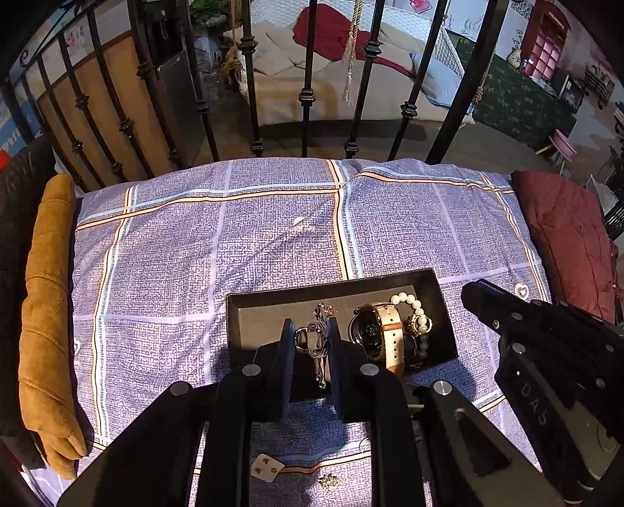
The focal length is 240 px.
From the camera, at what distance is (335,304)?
237 millimetres

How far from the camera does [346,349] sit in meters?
0.093

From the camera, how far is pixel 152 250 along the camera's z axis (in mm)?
246

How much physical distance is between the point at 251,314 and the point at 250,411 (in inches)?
6.61

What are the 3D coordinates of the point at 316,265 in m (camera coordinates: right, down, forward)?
(0.005, 0.003, 0.257)

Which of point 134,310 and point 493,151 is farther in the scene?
point 493,151

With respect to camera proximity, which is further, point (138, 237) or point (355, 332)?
point (138, 237)

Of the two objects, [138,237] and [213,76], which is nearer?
[138,237]

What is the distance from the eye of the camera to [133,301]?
0.709 ft

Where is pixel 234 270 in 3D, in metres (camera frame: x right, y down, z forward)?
(-0.081, 0.008, 0.242)

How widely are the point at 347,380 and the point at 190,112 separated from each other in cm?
126.5

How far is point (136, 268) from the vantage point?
233mm

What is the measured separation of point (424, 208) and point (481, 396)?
0.835 feet

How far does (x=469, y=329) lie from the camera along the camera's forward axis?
0.228m

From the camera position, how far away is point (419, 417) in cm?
6.3

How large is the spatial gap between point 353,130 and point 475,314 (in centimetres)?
49.8

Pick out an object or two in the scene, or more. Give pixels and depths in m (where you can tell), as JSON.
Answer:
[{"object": "checked bed cover", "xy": [234, 234], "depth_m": 0.259}, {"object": "silver bangle", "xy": [317, 338]}, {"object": "watch", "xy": [376, 332]}, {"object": "small gold ornament", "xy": [330, 483]}, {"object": "pearl bracelet", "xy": [422, 320]}, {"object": "black tray", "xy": [250, 302], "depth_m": 0.215}]

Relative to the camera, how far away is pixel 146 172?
1.743 ft
